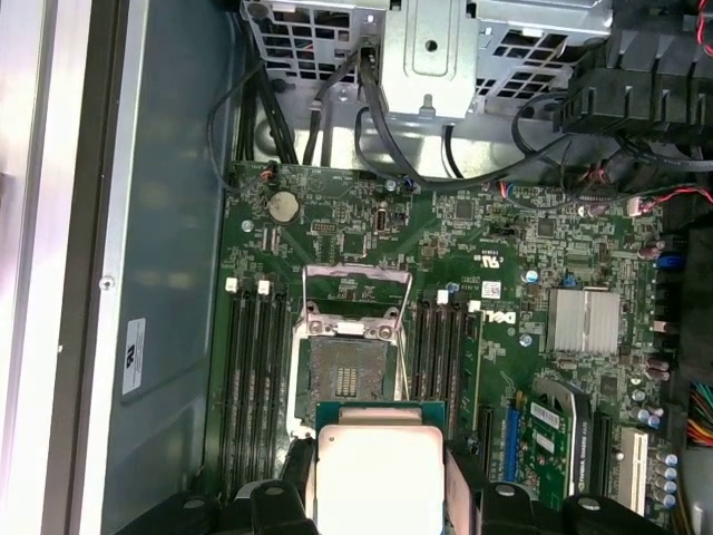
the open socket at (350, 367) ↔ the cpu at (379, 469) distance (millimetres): 148
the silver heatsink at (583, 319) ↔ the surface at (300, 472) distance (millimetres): 241
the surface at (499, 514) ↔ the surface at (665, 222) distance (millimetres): 294
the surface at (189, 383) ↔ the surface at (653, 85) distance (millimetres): 308
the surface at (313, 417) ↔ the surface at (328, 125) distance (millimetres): 203
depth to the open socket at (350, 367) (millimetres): 294
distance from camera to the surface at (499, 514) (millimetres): 98
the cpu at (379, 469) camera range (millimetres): 146
